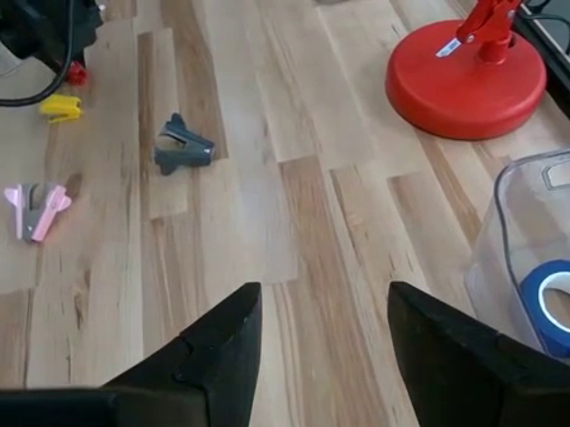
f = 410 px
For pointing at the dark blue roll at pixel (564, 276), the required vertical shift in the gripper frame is down.
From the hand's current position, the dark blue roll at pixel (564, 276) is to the right.
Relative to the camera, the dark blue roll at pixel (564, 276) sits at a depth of 0.28 metres.
